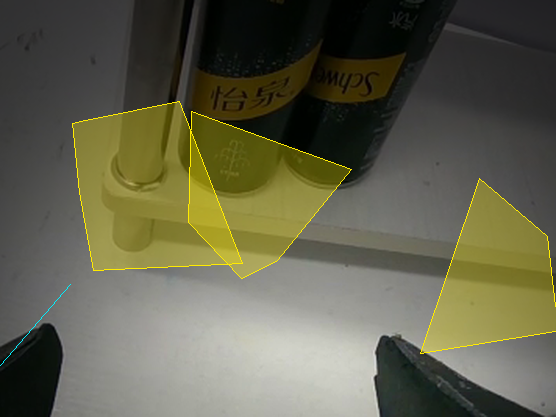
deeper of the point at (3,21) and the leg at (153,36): The point at (3,21).
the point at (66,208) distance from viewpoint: 38 centimeters.
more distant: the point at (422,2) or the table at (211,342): The table at (211,342).
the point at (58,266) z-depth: 36 centimeters.
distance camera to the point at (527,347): 41 centimeters.
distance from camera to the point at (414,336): 39 centimeters.
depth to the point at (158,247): 38 centimeters.
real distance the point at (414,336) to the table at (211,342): 13 centimeters.
